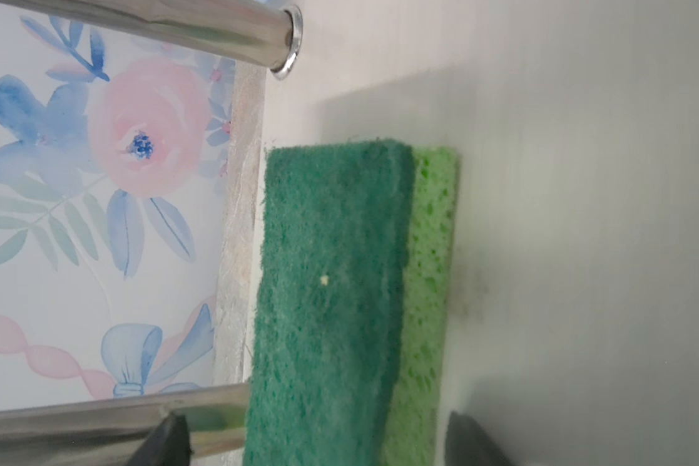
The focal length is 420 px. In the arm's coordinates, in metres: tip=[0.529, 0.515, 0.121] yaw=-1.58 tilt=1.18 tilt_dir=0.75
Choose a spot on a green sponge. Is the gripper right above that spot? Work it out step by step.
Green sponge: pixel (333, 310)
Spot straight below the gripper: (358, 432)
Error right in the image ≈ -0.006 m
Error up in the image ≈ 0.027 m
Image right, in the arm's axes = (cos(yaw), sin(yaw)) = (cos(-1.58), sin(-1.58)) = (-0.009, -1.000)
Image up, in the arm's axes = (-sin(yaw), cos(yaw)) = (1.000, -0.009)
Move = error right × image right + error up × image up = -0.006 × (-0.009, -1.000) + 0.027 × (1.000, -0.009) = (0.027, 0.006) m
New position = tip + move = (0.529, 0.515) + (0.027, 0.006) = (0.556, 0.521) m
Distance to move = √(0.027² + 0.006²) = 0.028 m
Lined up (within 0.02 m)? 0.028 ≥ 0.02, so no
